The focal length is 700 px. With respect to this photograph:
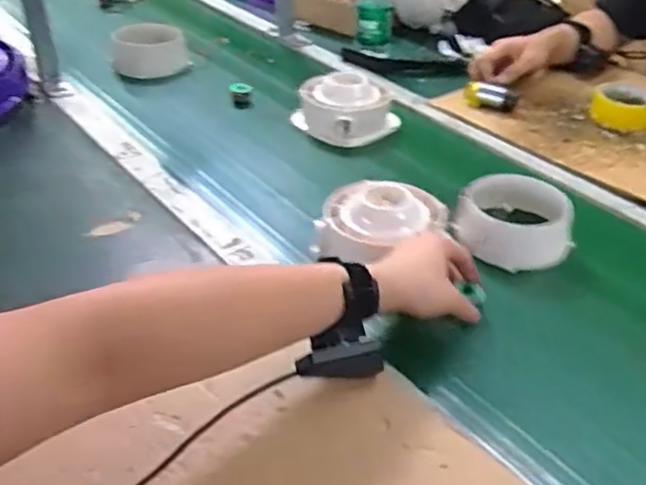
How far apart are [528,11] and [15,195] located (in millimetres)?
909

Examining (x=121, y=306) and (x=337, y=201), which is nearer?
(x=121, y=306)

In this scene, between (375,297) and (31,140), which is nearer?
(375,297)

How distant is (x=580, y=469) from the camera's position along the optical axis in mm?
607

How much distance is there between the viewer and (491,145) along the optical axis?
0.949m

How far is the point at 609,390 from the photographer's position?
641 mm

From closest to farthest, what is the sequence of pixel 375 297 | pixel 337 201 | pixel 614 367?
pixel 375 297
pixel 614 367
pixel 337 201

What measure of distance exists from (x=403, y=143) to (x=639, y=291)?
0.382m

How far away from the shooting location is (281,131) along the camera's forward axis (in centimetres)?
98.7

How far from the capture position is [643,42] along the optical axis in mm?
1237

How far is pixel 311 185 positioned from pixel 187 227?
0.170 m

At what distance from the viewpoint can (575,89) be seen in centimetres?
109.6

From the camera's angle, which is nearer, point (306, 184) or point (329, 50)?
point (306, 184)

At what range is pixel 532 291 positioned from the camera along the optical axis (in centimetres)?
72.0

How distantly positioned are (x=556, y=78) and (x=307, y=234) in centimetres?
56.5

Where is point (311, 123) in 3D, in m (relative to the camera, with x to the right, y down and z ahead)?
(-0.015, -0.164, 0.974)

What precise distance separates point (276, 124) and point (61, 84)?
0.316 metres

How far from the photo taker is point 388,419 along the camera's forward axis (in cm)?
55.2

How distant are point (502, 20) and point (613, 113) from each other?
0.316 metres

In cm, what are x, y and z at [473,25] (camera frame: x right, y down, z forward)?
(27.5, -39.5, 127.5)

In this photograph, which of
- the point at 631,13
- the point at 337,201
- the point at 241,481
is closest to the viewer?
the point at 241,481

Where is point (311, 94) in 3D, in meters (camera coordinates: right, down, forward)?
(-0.015, -0.205, 0.976)

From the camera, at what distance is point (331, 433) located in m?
0.544
